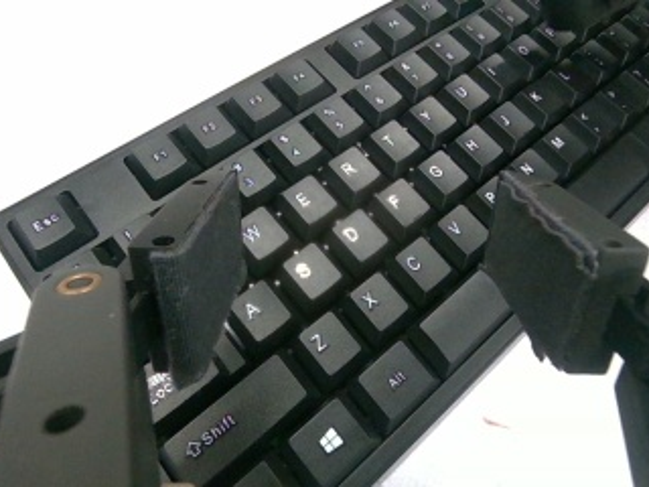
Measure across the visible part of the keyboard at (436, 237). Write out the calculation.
Real size ≈ 13.1 cm
Edge pixels: (328, 38), (500, 355)
Size in pixels = √((500 − 328)² + (355 − 38)²) = 361 px
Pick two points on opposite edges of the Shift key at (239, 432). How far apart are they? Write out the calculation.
Real size ≈ 1.5 cm
Edge pixels: (216, 404), (254, 451)
Size in pixels = √((254 − 216)² + (451 − 404)²) = 60 px
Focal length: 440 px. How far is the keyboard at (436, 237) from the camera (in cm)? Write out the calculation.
Distance = focal length × real size / size in pixels = 440 × 13.1 / 361 = 16.0 cm
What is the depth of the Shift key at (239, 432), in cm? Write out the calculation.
Distance = focal length × real size / size in pixels = 440 × 1.5 / 60 = 11.0 cm
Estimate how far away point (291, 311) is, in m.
0.126
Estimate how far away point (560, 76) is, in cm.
17.4
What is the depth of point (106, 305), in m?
0.068
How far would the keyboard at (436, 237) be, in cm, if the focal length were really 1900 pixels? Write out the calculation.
Distance = focal length × real size / size in pixels = 1900 × 13.1 / 361 = 68.9 cm
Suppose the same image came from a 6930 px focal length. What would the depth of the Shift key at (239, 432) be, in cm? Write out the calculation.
Distance = focal length × real size / size in pixels = 6930 × 1.5 / 60 = 173.2 cm
